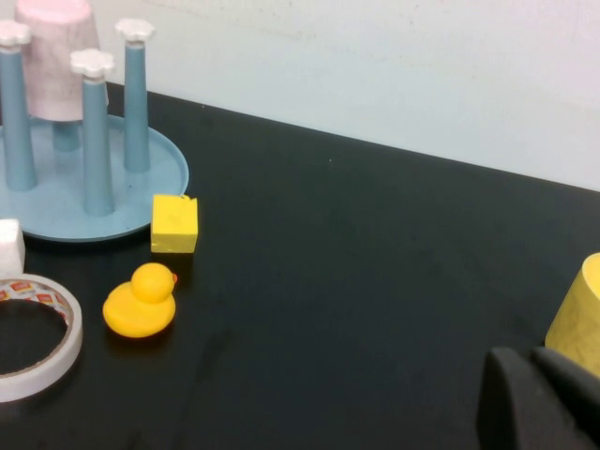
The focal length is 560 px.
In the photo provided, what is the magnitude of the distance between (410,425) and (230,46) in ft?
1.114

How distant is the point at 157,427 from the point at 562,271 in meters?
0.332

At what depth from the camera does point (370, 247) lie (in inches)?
16.72

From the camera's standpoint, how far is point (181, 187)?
420 millimetres

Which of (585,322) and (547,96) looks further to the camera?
(547,96)

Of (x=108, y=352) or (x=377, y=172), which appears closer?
(x=108, y=352)

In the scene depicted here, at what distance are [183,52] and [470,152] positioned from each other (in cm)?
27.7

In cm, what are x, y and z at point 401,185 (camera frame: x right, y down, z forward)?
(9.5, -4.0, 49.2)

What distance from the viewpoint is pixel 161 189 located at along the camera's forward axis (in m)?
0.415

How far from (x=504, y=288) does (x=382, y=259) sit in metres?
0.094

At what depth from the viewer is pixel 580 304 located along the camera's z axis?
353 mm

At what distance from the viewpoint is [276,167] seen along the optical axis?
47.3cm

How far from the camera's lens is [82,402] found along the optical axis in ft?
0.955

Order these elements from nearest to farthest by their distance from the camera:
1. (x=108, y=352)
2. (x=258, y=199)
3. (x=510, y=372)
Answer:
1. (x=510, y=372)
2. (x=108, y=352)
3. (x=258, y=199)

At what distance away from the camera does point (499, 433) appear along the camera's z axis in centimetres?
9.9

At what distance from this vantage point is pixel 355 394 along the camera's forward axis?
328 mm

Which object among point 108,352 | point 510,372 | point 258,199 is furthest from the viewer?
point 258,199

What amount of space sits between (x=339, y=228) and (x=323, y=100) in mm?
142

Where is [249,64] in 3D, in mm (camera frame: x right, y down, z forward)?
(-37, -147, 498)

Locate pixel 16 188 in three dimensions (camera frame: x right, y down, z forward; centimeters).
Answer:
(-18.2, -2.8, 37.8)

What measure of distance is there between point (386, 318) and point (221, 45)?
0.275 m

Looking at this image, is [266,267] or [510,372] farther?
[266,267]

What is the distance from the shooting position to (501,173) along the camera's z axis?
1.770ft
